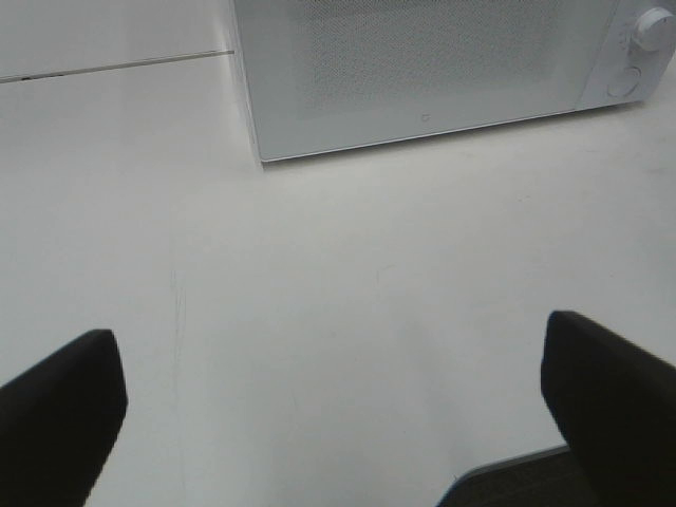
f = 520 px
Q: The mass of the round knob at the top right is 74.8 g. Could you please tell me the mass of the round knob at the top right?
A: 74.8 g
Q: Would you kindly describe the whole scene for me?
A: A mostly bare white surface fills much of the view, with the lower part of a pale grey microwave at the top. Two dark gripper fingers reach in from the lower left and lower right. A dark object with a rounded, lighter edge is partly visible at the bottom right.
Q: Who's closer to the camera, pixel [117, 397] or pixel [390, 85]?
A: pixel [117, 397]
Q: What's the 3D distance pixel [89, 240] to pixel [390, 85]?
A: roughly 31.2 centimeters
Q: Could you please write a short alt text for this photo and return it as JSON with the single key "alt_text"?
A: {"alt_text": "A pale grey microwave on a white surface, with two dark gripper fingers in the foreground"}
Q: Report the point-to-point distance between pixel [85, 254] and the microwave at pixel [423, 75].
A: roughly 34.8 centimeters
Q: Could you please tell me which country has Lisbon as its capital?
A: Portugal
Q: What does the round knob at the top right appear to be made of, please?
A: Plastic
